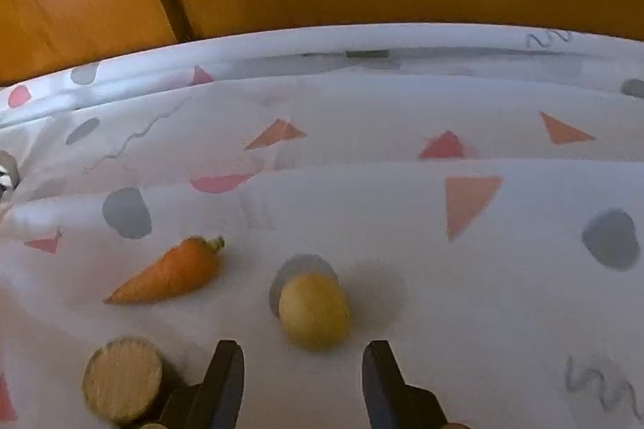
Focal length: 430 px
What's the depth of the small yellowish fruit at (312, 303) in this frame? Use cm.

15.0 centimeters

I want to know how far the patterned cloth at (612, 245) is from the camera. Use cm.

14.9 centimeters

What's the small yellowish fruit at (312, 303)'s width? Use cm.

2.5 centimeters

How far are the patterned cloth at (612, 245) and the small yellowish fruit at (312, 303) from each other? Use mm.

130 millimeters

